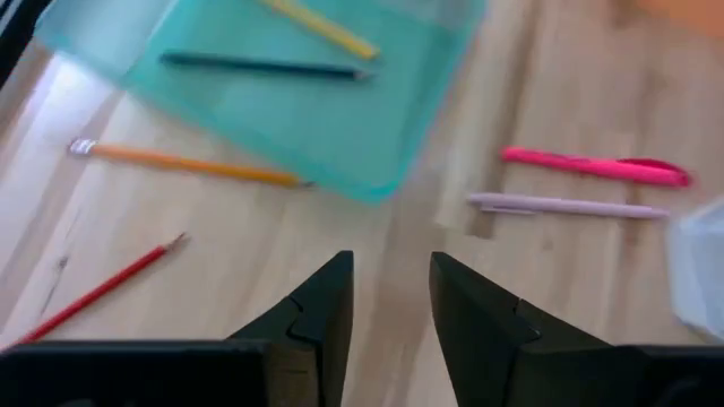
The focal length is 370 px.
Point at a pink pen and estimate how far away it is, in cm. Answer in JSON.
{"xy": [594, 170], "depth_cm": 27.1}
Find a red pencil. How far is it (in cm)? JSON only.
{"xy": [100, 291], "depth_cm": 25.8}
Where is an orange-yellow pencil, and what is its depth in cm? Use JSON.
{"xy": [187, 165], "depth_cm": 27.9}
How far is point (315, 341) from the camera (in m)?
0.058
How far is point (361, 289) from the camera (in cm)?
25.9
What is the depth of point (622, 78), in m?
0.297
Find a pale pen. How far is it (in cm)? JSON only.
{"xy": [565, 207], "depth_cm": 26.7}
